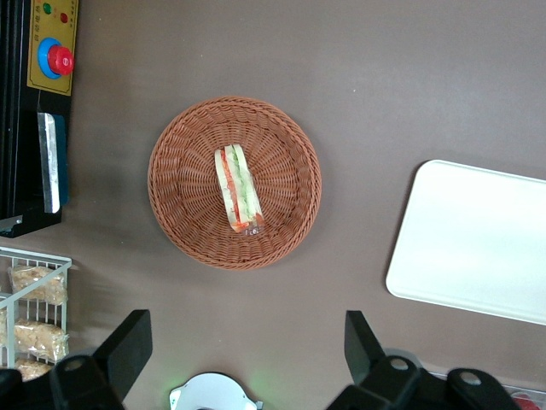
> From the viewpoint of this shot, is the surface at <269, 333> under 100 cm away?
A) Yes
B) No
A
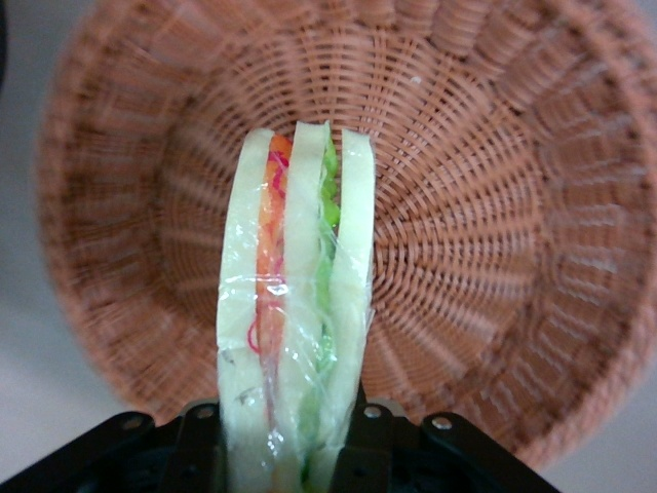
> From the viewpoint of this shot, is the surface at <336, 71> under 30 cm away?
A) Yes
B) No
A
